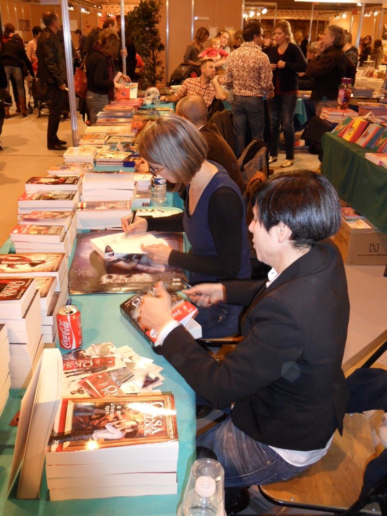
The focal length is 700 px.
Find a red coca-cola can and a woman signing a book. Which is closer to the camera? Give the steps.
Red coca-cola can: pixel (69, 327), depth ≈ 219.3 cm
Woman signing a book: pixel (198, 217), depth ≈ 273.4 cm
Depths: 219.3 < 273.4
Closer: red coca-cola can
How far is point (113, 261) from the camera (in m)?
2.723
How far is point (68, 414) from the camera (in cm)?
186.6
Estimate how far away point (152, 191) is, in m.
3.426
